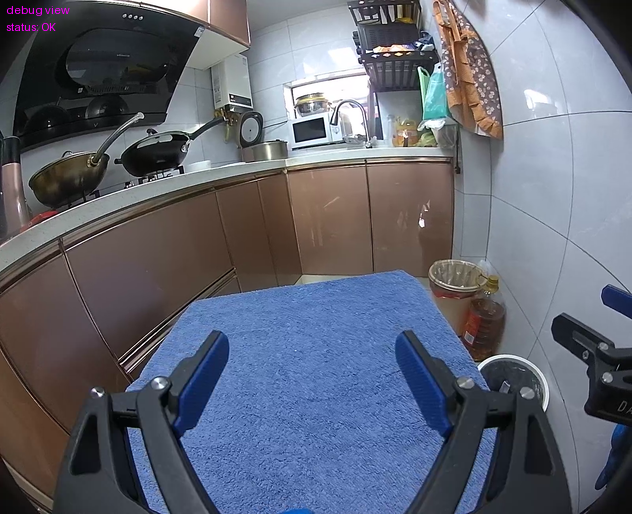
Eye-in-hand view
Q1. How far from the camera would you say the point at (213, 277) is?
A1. 79.9 cm

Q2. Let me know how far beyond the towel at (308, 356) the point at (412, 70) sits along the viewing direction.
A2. 56.0 cm

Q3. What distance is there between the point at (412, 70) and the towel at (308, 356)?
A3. 147.8 cm

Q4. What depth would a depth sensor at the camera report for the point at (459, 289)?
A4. 81.4 cm

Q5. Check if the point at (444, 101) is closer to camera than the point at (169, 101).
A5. Yes

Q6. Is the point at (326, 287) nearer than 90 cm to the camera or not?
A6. Yes

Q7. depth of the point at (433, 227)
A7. 116.5 cm

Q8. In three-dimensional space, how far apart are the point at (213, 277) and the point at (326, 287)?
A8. 44.0 cm

